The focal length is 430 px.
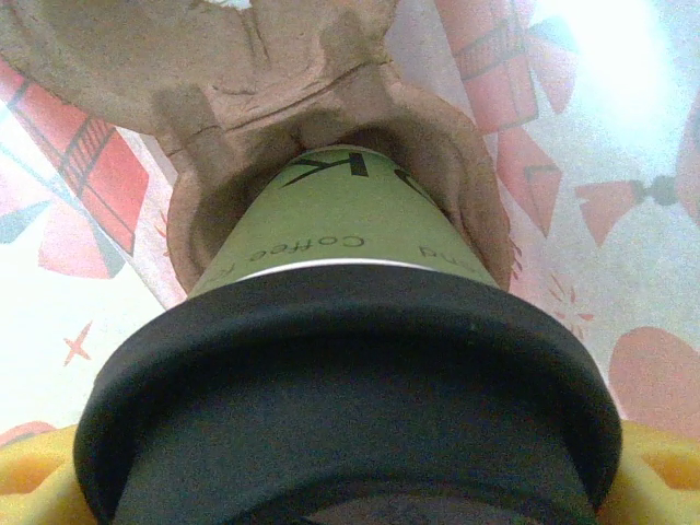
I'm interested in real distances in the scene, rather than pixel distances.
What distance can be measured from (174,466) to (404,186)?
0.08 m

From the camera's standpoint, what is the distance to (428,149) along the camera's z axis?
0.13 m

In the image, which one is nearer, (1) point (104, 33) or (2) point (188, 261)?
(1) point (104, 33)

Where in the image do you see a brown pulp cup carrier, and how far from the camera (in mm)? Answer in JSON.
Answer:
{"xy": [251, 65], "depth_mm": 117}

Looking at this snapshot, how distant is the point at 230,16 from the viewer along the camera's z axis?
0.12 metres

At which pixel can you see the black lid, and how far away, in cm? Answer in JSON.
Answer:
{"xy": [350, 371], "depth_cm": 5.1}

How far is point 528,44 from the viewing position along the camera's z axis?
148mm

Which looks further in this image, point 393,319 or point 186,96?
point 186,96

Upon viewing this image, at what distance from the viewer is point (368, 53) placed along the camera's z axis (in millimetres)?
108

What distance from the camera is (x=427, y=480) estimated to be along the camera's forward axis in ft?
0.14

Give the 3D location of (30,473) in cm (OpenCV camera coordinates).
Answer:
(-4.9, 3.2, 6.5)

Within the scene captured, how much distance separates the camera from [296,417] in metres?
0.05

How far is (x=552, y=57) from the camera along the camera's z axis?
0.491ft

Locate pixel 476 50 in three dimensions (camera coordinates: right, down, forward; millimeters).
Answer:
(44, -75, 149)

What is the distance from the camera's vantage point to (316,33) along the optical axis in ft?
0.36

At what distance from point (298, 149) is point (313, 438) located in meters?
0.10

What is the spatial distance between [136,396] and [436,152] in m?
0.10

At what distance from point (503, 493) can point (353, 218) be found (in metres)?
0.05

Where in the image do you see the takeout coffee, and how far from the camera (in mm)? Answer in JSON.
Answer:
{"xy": [339, 208], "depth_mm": 81}

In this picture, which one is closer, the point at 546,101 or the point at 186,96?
the point at 186,96
